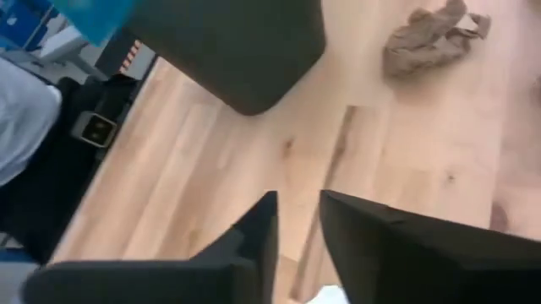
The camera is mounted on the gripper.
**Question:** How far off is the spot at pixel x=347, y=212 from whoever took this picture?
**Answer:** 84 mm

**Question:** Is the spot at pixel x=144, y=257 nearer the camera than the spot at pixel x=61, y=241, or is it the reverse?
**Answer:** the spot at pixel x=144, y=257

**Question:** What distance is there between the spot at pixel x=61, y=241 and the spot at pixel x=15, y=167?
**Answer:** 282 mm

**Question:** Check whether the distance from the camera to the spot at pixel x=15, y=167 exceeds 800 mm. Write 1 for yes and 0 for no.
**Answer:** 0

**Question:** camera to the spot at pixel x=275, y=172 distance pls
**Answer:** 296 mm

